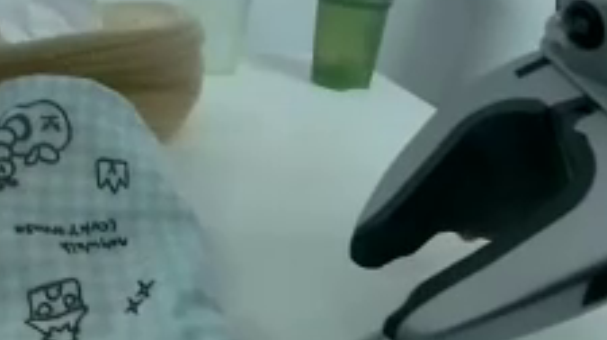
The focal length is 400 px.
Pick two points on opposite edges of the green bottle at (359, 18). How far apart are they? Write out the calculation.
Physical size ≈ 7.2 cm
Edges: (317, 16), (384, 20)
Size in pixels = √((384 - 317)² + (20 - 16)²) = 67 px
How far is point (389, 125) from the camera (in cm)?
38.0
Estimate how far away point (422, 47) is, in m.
0.741
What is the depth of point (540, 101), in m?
0.134
